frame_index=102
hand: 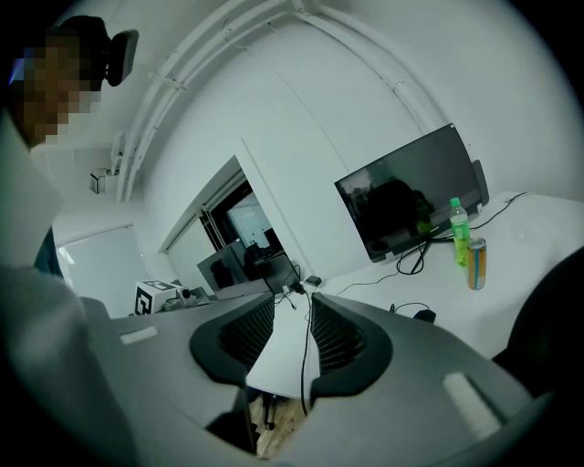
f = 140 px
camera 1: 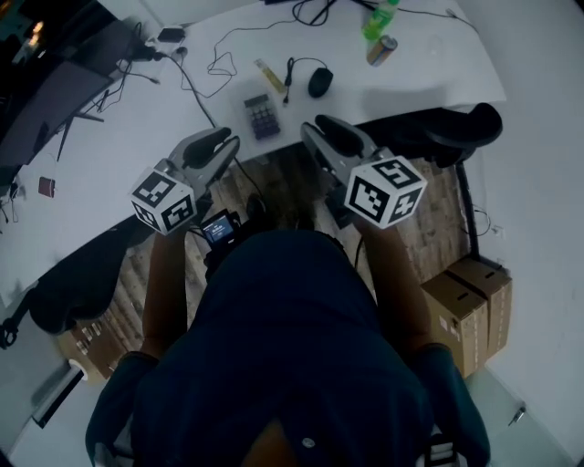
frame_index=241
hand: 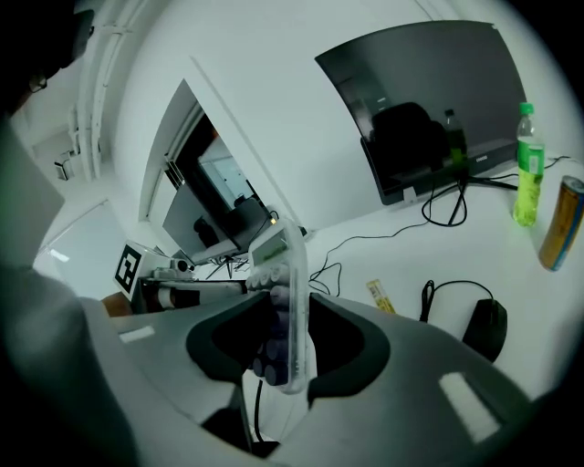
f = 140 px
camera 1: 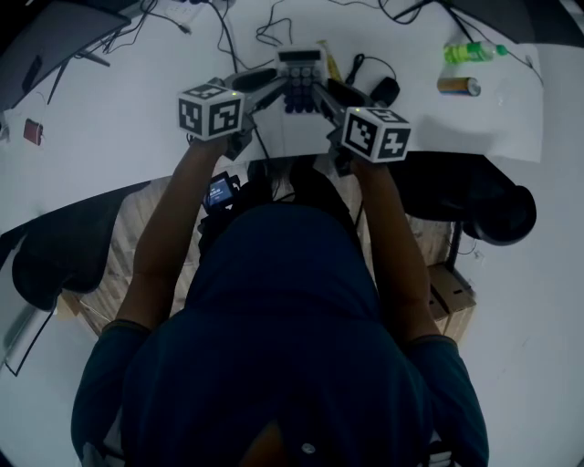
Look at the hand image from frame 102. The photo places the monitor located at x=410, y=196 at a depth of 43.6 cm.
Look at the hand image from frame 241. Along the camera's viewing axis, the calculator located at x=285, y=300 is 9.9 cm out.
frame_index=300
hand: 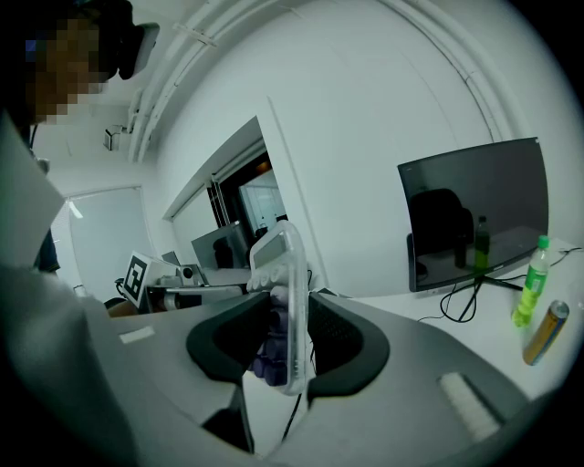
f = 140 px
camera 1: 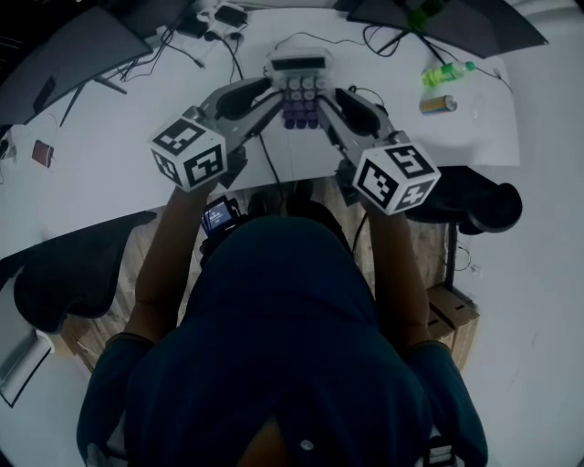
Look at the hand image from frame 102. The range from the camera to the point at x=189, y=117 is 102.5 cm.
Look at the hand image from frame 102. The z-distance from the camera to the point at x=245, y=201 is 120.5 cm.
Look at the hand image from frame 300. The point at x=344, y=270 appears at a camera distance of 60.6 cm.
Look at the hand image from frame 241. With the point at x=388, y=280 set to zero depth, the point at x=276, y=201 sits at 38.6 cm.
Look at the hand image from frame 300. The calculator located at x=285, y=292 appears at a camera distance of 10.2 cm.
